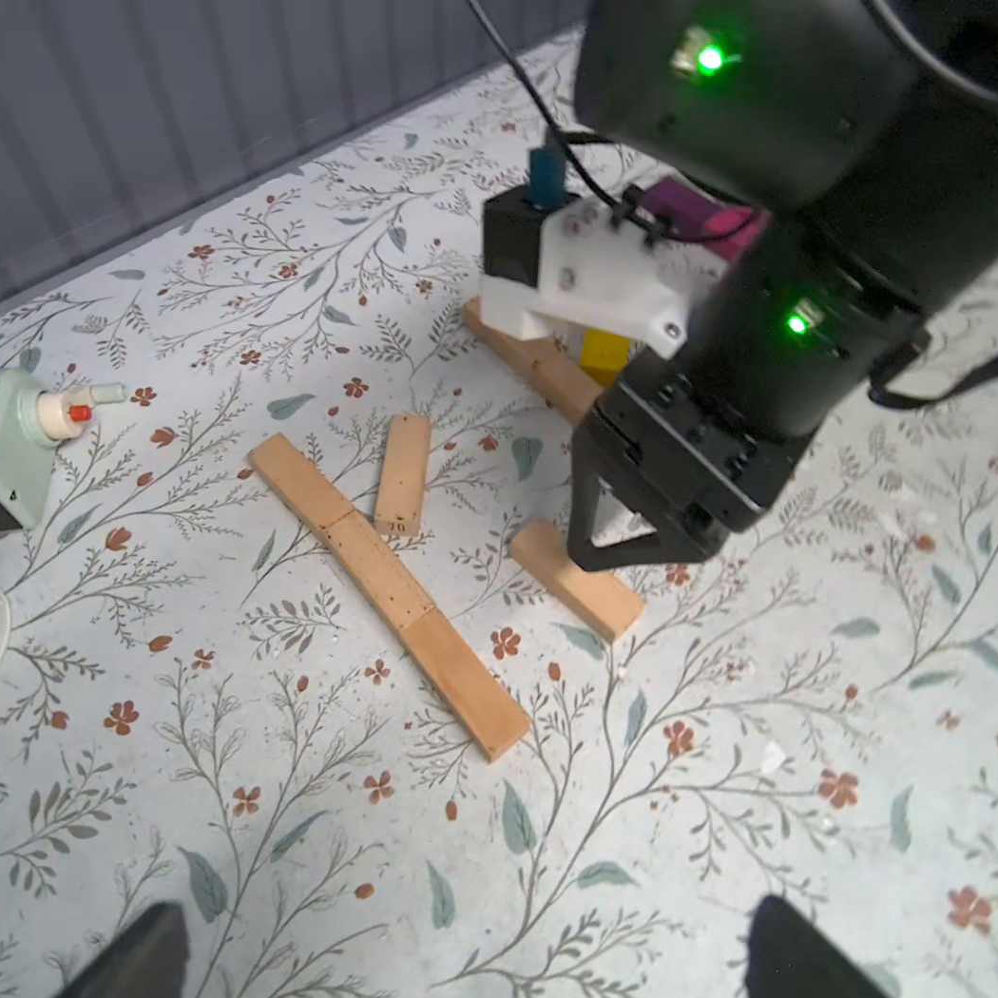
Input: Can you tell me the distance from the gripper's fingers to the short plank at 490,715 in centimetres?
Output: approximately 21.0 cm
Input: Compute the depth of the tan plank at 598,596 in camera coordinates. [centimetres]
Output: approximately 33.4 cm
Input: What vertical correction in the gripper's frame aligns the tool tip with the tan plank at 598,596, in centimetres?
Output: 7.6 cm down
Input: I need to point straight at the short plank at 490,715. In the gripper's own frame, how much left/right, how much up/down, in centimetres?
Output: 1.4 cm right, then 10.8 cm down
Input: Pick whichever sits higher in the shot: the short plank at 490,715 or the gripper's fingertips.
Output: the short plank at 490,715
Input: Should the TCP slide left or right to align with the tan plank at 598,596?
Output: right
